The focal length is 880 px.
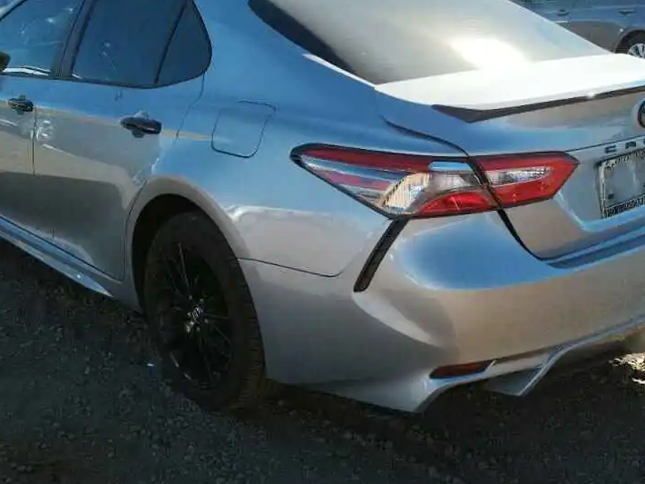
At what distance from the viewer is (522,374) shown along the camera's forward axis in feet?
8.86

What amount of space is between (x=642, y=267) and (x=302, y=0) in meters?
1.54

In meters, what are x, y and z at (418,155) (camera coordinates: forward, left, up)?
(2.51, -0.27, 0.25)

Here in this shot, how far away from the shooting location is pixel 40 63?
13.6ft

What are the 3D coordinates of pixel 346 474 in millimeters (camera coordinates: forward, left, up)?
(3024, -80, -788)

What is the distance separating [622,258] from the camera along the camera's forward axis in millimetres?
2769

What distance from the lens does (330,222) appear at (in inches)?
104

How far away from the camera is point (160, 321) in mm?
3430

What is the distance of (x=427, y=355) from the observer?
8.53 ft

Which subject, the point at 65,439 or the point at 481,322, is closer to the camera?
the point at 481,322

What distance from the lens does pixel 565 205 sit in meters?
2.66

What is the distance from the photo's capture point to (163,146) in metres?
3.22

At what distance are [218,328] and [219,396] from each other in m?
0.25

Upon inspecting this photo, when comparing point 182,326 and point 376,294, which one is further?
point 182,326

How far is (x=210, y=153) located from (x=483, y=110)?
3.18 feet

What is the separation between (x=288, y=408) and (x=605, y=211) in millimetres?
1419

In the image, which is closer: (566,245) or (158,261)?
(566,245)

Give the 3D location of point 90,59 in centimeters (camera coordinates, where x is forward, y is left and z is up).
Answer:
(379, 100, 79)

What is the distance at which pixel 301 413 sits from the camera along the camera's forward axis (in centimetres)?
340

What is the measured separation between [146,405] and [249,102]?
1.28 metres

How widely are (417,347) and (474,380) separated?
0.21 m
